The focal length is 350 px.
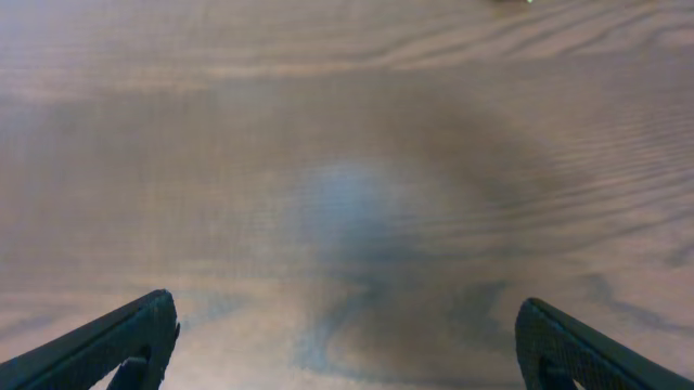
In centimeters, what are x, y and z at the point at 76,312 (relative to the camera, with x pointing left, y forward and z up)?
(16.7, 21.7, -7.4)

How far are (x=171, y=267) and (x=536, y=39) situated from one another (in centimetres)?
33.7

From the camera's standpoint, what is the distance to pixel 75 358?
0.061 m

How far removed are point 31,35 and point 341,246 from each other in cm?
37.7

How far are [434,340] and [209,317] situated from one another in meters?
0.133

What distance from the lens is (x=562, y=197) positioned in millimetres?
232

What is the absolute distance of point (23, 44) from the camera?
337 mm

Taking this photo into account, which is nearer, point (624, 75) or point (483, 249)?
point (483, 249)

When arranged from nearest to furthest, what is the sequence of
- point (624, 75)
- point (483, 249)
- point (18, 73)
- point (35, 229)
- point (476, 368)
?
point (476, 368) → point (483, 249) → point (35, 229) → point (624, 75) → point (18, 73)

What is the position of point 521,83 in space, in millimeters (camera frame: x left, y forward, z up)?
(-141, 278, 87)

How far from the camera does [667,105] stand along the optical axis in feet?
0.853

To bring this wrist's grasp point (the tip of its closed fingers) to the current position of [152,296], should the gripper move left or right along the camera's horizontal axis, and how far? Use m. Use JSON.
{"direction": "left", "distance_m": 0.047}

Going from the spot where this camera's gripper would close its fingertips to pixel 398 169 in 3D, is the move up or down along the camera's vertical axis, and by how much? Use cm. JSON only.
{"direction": "up", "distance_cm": 5.2}

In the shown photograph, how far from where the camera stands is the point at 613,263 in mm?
211

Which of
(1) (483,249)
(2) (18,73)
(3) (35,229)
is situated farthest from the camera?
(2) (18,73)

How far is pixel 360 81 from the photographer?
0.947ft

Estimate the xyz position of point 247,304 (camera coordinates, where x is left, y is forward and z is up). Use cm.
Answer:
(5.8, 21.3, -6.8)

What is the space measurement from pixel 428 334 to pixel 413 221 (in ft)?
0.227

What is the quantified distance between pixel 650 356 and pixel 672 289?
0.044m

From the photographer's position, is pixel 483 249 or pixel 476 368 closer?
pixel 476 368

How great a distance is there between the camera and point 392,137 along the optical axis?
0.262m

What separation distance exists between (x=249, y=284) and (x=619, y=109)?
294mm

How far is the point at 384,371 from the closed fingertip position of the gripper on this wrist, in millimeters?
118

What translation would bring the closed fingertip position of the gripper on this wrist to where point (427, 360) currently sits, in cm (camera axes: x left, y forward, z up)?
(-4.7, 9.9, -5.7)

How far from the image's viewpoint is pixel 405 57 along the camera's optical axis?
0.979 feet

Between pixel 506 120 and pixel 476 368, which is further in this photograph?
pixel 506 120

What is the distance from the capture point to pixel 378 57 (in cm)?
30.0
